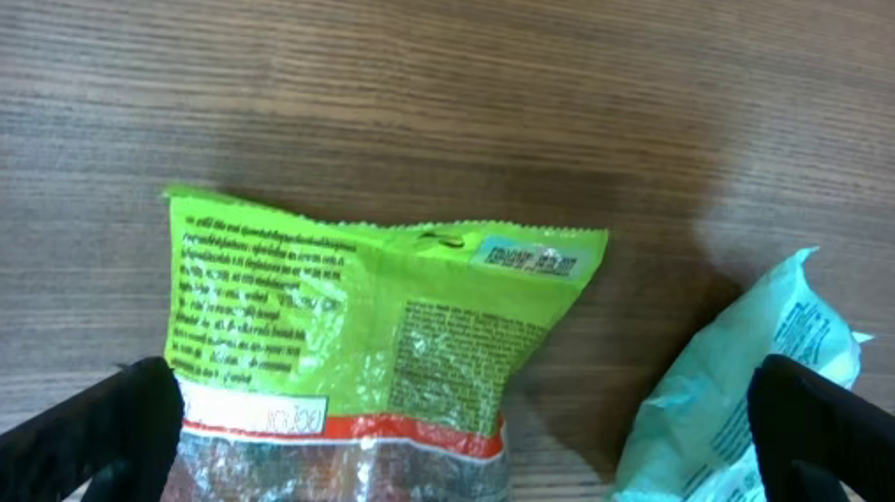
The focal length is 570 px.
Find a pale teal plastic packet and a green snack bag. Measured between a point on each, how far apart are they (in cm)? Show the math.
Pale teal plastic packet: pixel (687, 460), depth ≈ 21.2 cm
Green snack bag: pixel (355, 328), depth ≈ 17.9 cm
Gap in the image plane ≈ 13.1 cm
Depth gap = 21.2 - 17.9 = 3.3 cm
Total distance = √(gap in the image plane² + depth gap²) = √(13.1² + 3.3²) = 13.5 cm
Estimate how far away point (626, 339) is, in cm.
24.0
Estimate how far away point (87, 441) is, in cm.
7.3
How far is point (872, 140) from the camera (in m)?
0.267
